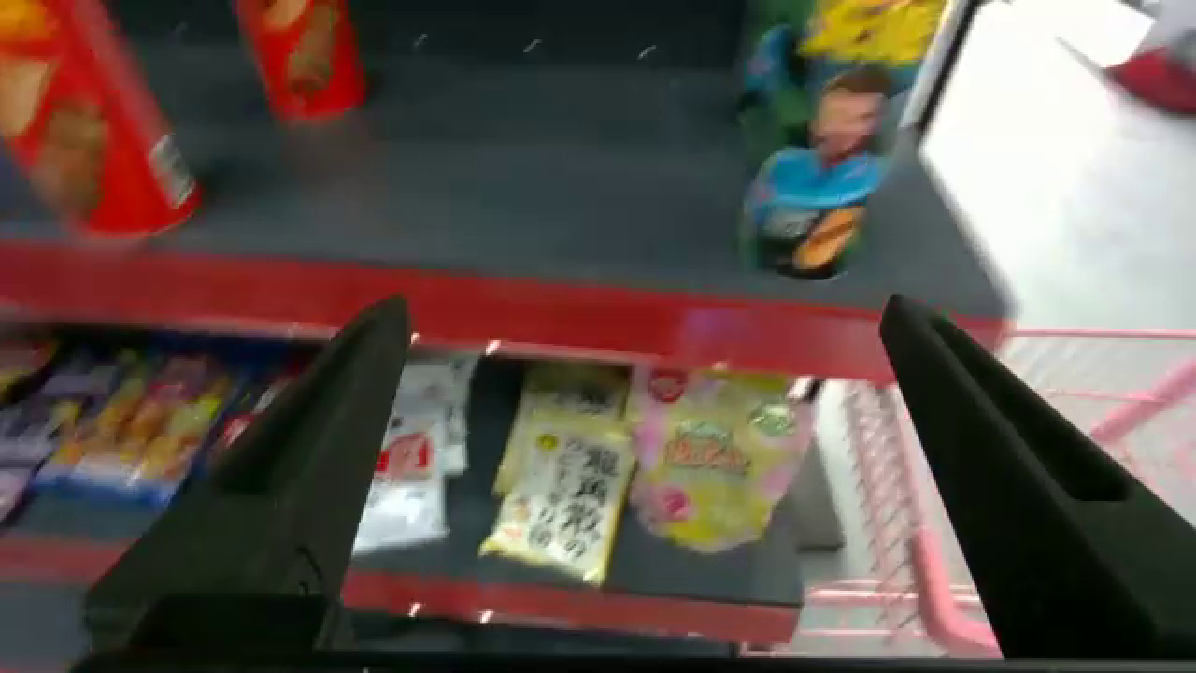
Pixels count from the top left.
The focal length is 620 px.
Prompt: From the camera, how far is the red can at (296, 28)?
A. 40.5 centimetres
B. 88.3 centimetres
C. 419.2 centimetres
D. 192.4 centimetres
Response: A.

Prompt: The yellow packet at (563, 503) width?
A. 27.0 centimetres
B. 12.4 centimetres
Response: B.

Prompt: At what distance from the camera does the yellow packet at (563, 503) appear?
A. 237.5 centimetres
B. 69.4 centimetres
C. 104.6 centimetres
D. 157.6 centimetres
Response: B.

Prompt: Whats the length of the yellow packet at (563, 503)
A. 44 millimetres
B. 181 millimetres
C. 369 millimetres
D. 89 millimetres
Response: B.

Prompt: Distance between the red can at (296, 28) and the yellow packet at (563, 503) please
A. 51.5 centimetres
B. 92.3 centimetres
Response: A.

